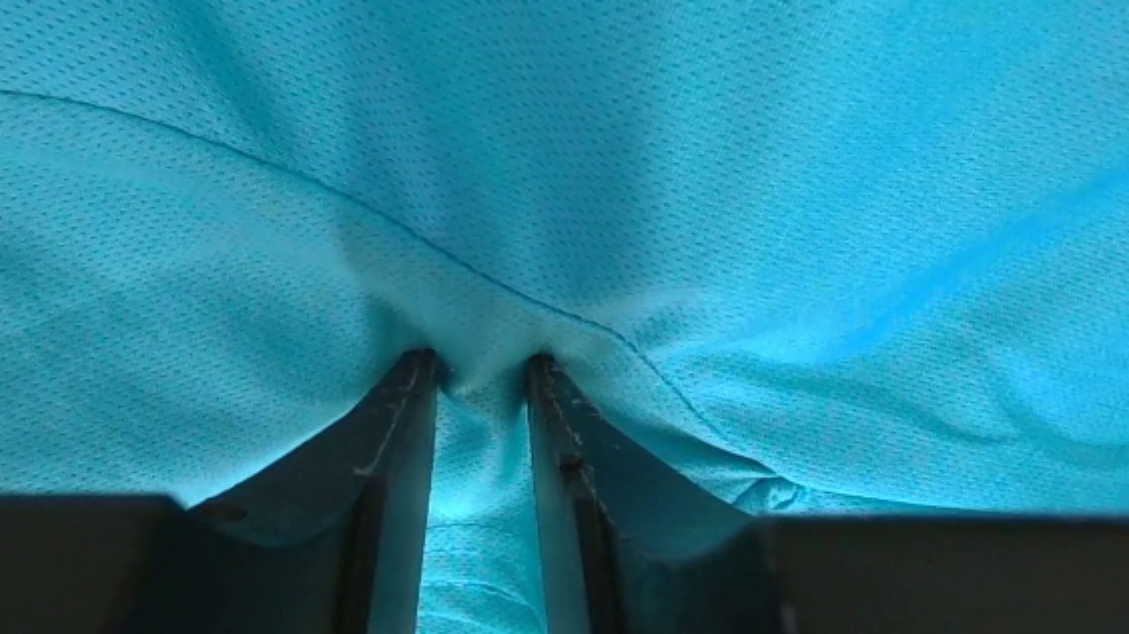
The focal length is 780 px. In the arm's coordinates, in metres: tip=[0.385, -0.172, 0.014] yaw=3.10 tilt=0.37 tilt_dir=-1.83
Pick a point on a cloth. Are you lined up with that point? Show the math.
Cloth: at (716, 95)
Spot straight below the gripper: (480, 373)
Error right in the image ≈ 0.036 m
Error up in the image ≈ 0.055 m
Image right, in the arm's axes = (cos(yaw), sin(yaw)) = (cos(3.10), sin(3.10)) = (-0.999, 0.042)
Image up, in the arm's axes = (-sin(yaw), cos(yaw)) = (-0.042, -0.999)
Move = error right × image right + error up × image up = 0.036 × (-0.999, 0.042) + 0.055 × (-0.042, -0.999) = (-0.038, -0.053) m
Goal = tip + move = (0.385, -0.172) + (-0.038, -0.053) = (0.347, -0.225) m
Distance to move = √((-0.038)² + (-0.053)²) = 0.065 m
Lined up (within 0.02 m)? 0.065 ≥ 0.02, so no
